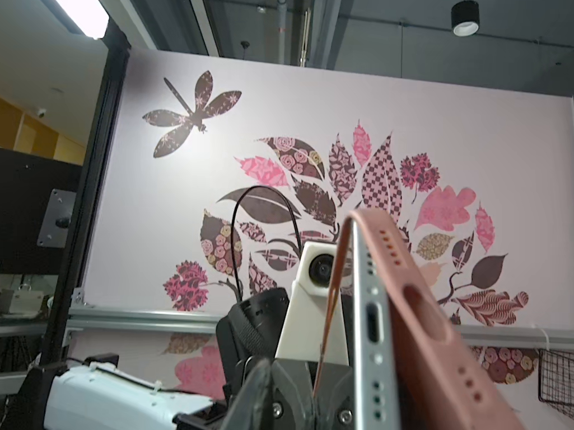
<question>Left or right of the gripper: the pink phone case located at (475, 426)?</question>
<answer>Right, no doubt.</answer>
